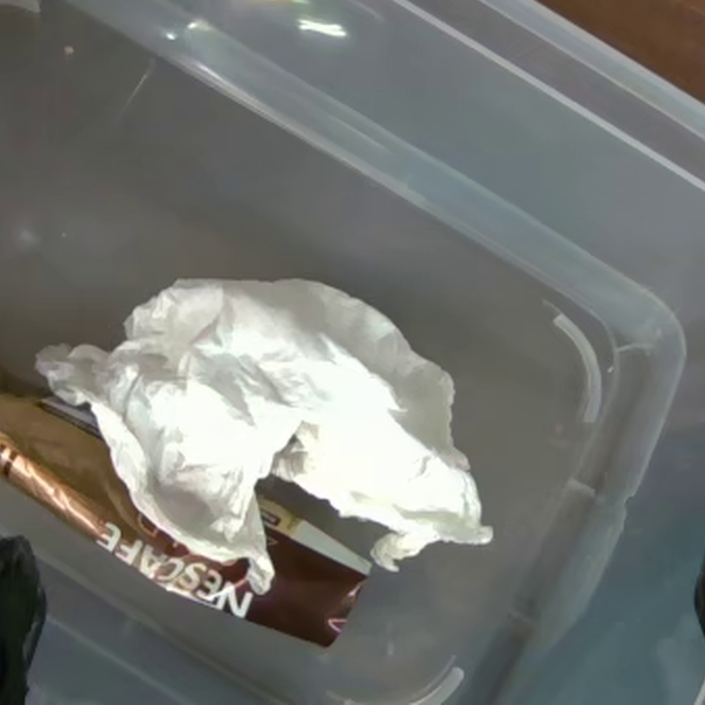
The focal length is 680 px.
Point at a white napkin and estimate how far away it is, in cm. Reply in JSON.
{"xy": [256, 362], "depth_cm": 17.2}
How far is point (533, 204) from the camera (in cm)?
23.0
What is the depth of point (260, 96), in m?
0.245
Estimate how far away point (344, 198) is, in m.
0.242
